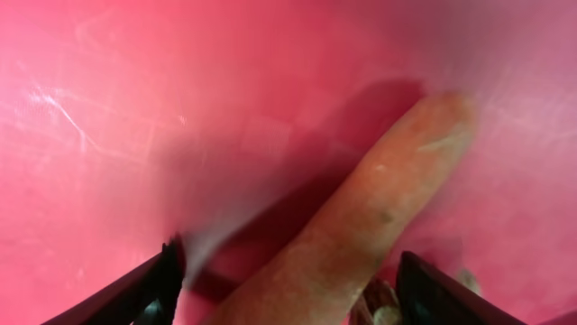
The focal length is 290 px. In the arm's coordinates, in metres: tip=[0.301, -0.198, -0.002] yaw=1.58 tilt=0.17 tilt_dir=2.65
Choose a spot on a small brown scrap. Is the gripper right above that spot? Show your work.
Small brown scrap: at (383, 310)
Spot straight below the gripper: (286, 266)
Gap right in the image ≈ 0.032 m
Gap up in the image ≈ -0.013 m
Image right, in the arm's axes = (cos(yaw), sin(yaw)) = (cos(1.58), sin(1.58)) = (-0.009, 1.000)
Image up, in the arm's axes = (-sin(yaw), cos(yaw)) = (-1.000, -0.009)
Move = gap right × image right + gap up × image up = 0.032 × (-0.009, 1.000) + (-0.013) × (-1.000, -0.009) = (0.013, 0.032) m
New position = tip + move = (0.301, -0.198) + (0.013, 0.032) = (0.314, -0.166) m
Distance to move = √(0.013² + 0.032²) = 0.035 m
Lined up (within 0.02 m)? 0.035 ≥ 0.02, so no
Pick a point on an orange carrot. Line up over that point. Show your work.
Orange carrot: at (361, 225)
Spot straight below the gripper: (286, 266)
Gap right in the image ≈ 0.018 m
Gap up in the image ≈ 0.023 m
Image right, in the arm's axes = (cos(yaw), sin(yaw)) = (cos(1.58), sin(1.58)) = (-0.009, 1.000)
Image up, in the arm's axes = (-sin(yaw), cos(yaw)) = (-1.000, -0.009)
Move = gap right × image right + gap up × image up = 0.018 × (-0.009, 1.000) + 0.023 × (-1.000, -0.009) = (-0.023, 0.018) m
New position = tip + move = (0.301, -0.198) + (-0.023, 0.018) = (0.278, -0.180) m
Distance to move = √((-0.023)² + 0.018²) = 0.029 m
Already lined up (within 0.02 m)? 0.029 ≥ 0.02, so no
